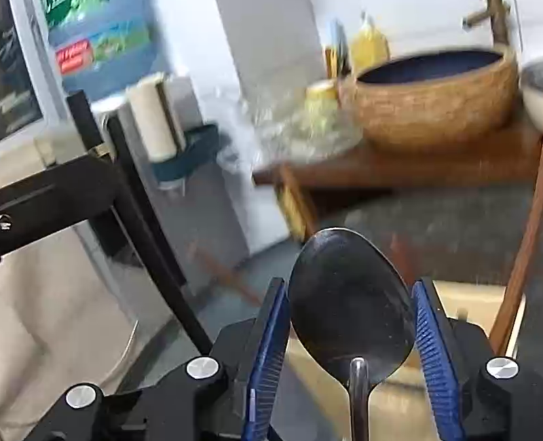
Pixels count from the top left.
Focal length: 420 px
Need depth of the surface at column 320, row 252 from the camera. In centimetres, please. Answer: Approximately 12.3 cm.
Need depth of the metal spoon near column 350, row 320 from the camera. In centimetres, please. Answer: Approximately 11.4 cm.
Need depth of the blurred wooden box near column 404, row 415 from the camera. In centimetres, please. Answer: Approximately 22.5 cm.
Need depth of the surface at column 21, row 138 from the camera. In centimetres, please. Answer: Approximately 100.8 cm.
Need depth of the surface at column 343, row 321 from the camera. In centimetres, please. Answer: Approximately 11.5 cm.
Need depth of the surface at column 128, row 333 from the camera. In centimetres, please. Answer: Approximately 127.8 cm.
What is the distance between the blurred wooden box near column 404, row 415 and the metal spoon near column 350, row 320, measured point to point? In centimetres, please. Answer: Approximately 15.4 cm.
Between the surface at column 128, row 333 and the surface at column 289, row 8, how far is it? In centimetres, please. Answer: Approximately 110.4 cm.
